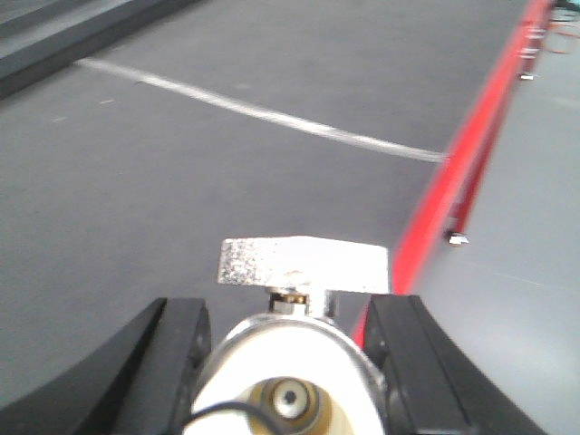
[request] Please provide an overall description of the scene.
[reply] The view looks past two dark gripper fingers and a pale, rounded fitting with a brass-coloured centre, above which a light, flat metallic piece is visible. Beyond them lies a dark grey surface crossed by a thin pale line. A red rail separates that surface from a smooth, lighter grey area on the right.
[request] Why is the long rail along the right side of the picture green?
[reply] The long rail on the right side is in fact red, not green.
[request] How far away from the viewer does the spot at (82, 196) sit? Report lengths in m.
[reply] About 0.697m.
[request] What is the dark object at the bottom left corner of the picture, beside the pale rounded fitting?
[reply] It appears to be one of the black fingers of the gripper.
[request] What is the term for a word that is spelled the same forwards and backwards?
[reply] Such a word is called a palindrome.
